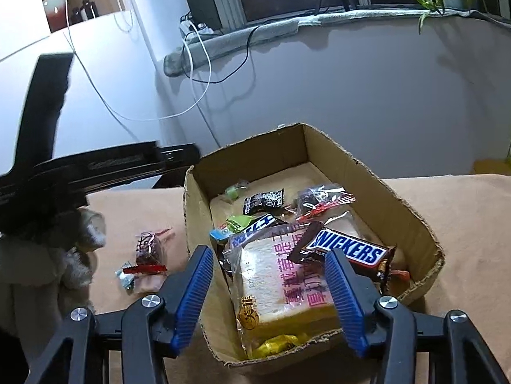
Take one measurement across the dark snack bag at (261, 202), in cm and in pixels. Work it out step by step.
Physical size ≈ 5.0 cm
Opposite edges: (243, 206), (283, 199)
Size in the image = √((283 − 243)² + (206 − 199)²) = 41 px
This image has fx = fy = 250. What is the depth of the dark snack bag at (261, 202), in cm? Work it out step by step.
Distance from the camera = focal length × physical size / size in the image = 250 × 5.0 / 41 = 30.5 cm
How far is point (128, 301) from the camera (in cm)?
24.3
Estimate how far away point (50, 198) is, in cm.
10.1
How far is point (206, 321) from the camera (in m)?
0.150
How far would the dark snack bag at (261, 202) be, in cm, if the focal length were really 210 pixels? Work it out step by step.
Distance from the camera = focal length × physical size / size in the image = 210 × 5.0 / 41 = 25.6 cm
